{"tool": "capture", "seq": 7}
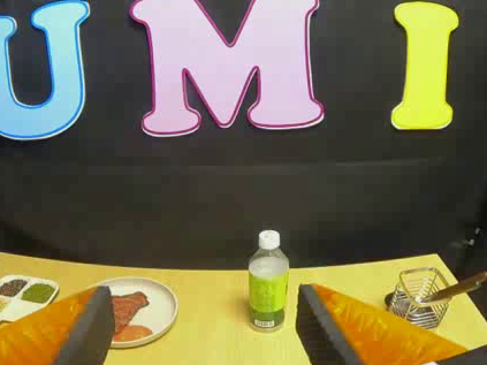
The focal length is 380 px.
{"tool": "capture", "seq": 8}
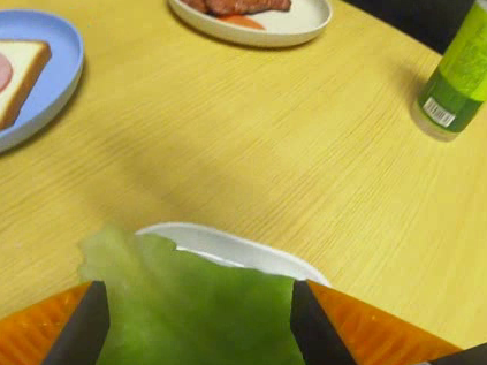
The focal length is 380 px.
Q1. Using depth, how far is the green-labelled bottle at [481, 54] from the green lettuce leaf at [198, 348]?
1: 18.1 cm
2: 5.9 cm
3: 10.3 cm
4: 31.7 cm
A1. 4

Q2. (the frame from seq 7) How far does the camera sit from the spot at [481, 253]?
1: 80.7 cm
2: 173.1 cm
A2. 1

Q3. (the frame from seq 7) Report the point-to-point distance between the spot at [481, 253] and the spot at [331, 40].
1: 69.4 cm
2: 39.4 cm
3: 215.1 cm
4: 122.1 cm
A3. 1

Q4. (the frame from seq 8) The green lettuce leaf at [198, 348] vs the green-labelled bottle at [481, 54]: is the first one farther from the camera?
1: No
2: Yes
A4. 1

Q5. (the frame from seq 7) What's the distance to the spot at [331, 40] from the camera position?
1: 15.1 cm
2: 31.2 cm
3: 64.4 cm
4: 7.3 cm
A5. 3

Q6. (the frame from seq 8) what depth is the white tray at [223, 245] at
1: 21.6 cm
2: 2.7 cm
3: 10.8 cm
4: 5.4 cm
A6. 1

